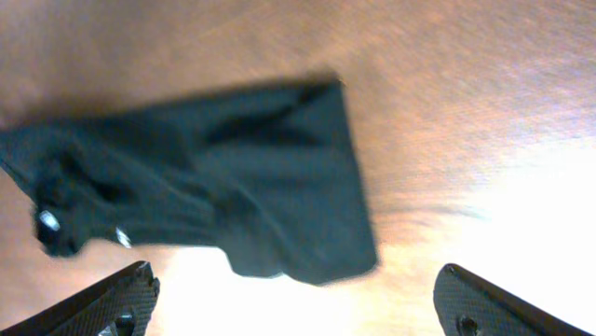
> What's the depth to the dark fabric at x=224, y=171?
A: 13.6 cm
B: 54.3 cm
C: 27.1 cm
C
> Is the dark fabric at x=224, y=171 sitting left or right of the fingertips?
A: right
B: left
B
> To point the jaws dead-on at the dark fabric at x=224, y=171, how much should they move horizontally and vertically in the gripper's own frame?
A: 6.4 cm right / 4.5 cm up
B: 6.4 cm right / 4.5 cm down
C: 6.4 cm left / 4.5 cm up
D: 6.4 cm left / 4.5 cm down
D
